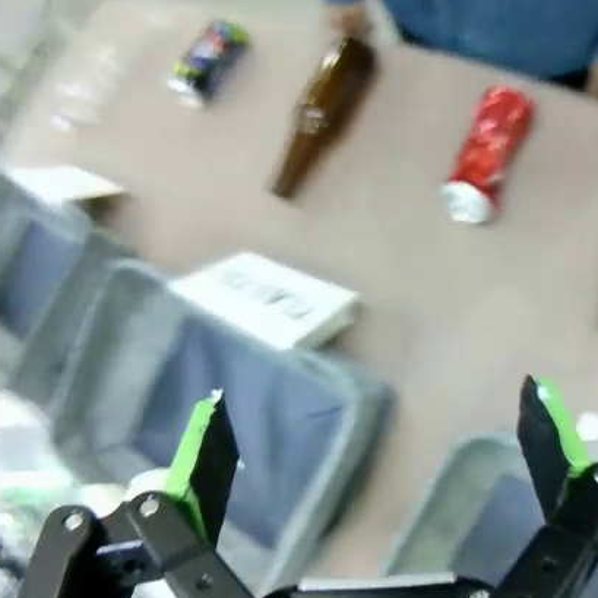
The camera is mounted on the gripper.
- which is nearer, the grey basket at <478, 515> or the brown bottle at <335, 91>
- the grey basket
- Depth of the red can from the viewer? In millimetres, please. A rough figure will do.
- about 463 millimeters
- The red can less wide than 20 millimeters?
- no
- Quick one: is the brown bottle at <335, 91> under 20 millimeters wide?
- no
